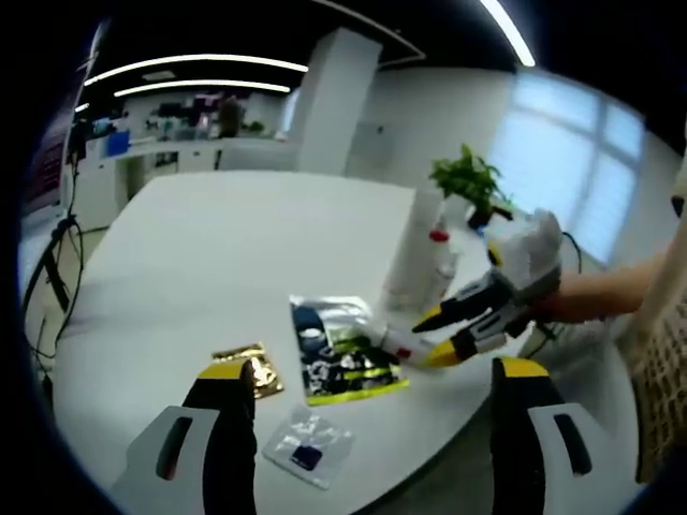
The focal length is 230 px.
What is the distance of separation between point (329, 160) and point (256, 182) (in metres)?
2.271

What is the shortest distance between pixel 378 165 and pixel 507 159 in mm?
1812

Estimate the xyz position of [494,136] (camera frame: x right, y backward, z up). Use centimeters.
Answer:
(136.4, -185.6, 135.3)

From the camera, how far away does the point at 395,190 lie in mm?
1314

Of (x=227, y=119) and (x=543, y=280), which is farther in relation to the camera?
(x=227, y=119)

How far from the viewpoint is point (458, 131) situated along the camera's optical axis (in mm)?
2131

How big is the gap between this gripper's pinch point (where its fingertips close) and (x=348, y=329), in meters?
0.165

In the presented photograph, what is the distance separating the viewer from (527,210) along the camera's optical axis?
1800 millimetres

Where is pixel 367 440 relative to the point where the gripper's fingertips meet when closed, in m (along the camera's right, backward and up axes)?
(0.004, -0.043, -0.115)

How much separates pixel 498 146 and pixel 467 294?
2.403 meters

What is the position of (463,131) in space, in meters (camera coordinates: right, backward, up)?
(1.103, -2.090, 1.504)

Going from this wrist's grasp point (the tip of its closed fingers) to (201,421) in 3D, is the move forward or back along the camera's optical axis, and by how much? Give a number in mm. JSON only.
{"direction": "back", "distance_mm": 78}

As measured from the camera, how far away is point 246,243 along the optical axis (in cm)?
39.7

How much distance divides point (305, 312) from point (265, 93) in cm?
577.1

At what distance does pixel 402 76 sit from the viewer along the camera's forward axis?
8.053ft

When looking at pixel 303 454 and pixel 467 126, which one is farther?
pixel 467 126

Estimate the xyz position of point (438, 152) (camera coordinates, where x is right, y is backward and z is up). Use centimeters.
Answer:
(86.6, -238.4, 132.6)

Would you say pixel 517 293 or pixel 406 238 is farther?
pixel 406 238

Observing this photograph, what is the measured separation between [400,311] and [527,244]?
22.9 centimetres

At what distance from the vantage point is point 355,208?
2.484 feet

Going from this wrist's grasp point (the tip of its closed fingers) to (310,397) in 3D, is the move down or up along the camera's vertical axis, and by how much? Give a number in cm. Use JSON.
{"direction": "down", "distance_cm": 8.1}

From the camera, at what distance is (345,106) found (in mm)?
2362

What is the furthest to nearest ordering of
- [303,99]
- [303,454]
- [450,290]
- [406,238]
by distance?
[303,99], [450,290], [406,238], [303,454]

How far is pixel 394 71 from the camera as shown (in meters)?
2.518

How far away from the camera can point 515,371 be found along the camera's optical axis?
8.6 cm

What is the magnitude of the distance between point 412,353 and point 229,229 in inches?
16.88

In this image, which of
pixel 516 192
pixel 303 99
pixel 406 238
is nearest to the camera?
pixel 406 238
